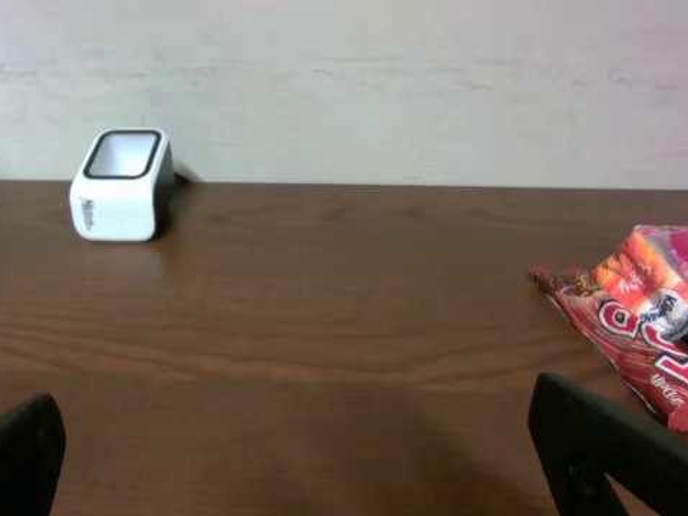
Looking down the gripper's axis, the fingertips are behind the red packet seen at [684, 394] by 0.147 metres.
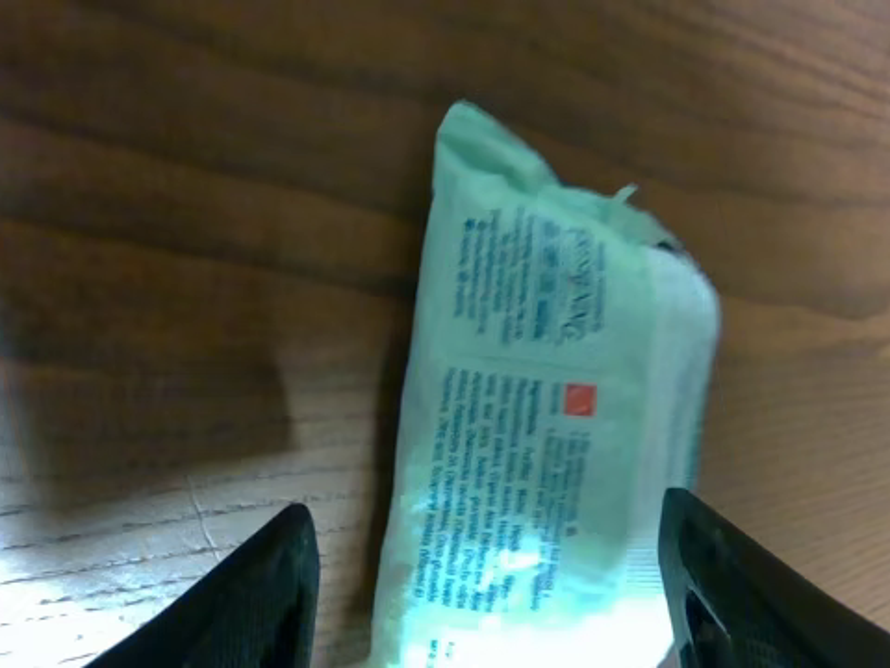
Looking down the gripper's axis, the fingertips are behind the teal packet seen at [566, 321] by 0.024 metres.
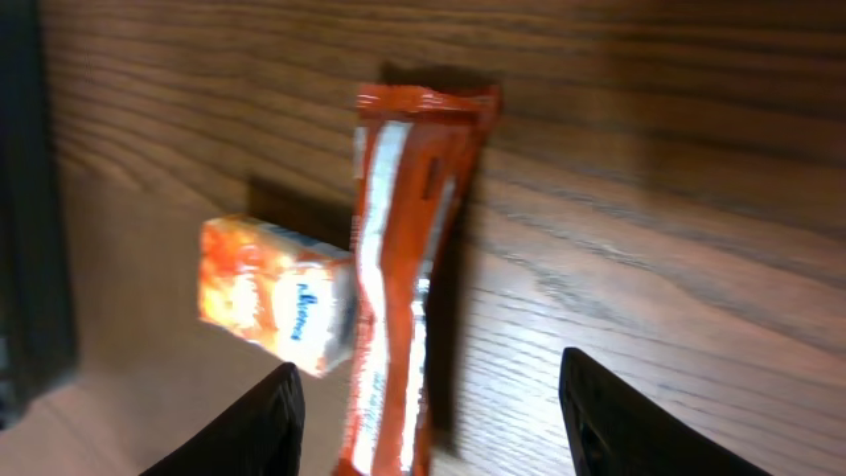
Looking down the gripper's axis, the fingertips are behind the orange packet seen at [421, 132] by 0.073 metres.
